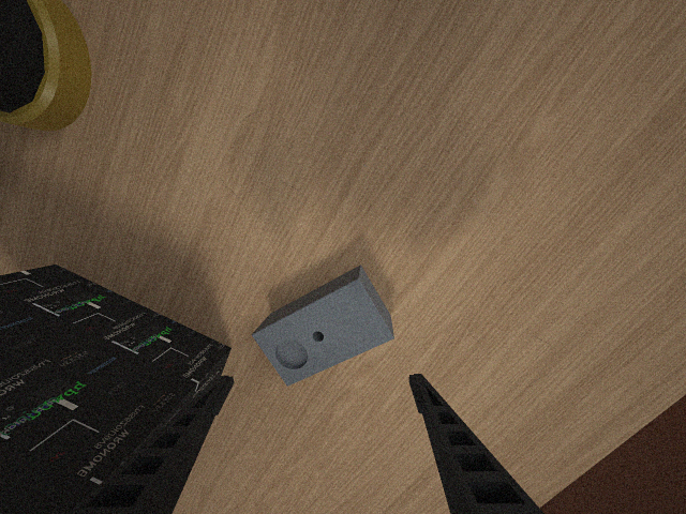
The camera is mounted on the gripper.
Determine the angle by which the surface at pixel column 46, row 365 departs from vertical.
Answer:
Approx. 0°.
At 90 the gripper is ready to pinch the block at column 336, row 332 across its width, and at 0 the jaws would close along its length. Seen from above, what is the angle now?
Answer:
Approx. 30°.
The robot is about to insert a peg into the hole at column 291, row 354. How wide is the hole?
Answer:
Approx. 0.022 metres.
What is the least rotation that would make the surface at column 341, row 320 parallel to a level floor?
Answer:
Approx. 0°.
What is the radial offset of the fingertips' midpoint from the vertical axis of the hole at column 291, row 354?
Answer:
Approx. 0.036 metres.
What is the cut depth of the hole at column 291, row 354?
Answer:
Approx. 0.004 metres.
